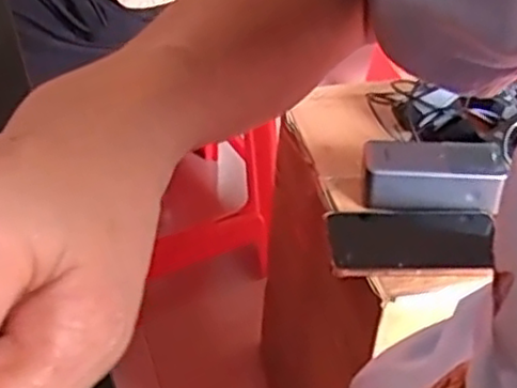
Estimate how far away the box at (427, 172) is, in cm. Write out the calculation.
Edge pixels: (364, 174), (506, 177)
True size ≈ 13.8 cm
Size in pixels = √((506 − 364)² + (177 − 174)²) = 142 px
Focal length ≈ 720 px
Depth = focal length × true size ÷ size in pixels = 720 × 13.8 ÷ 142 = 70.0 cm
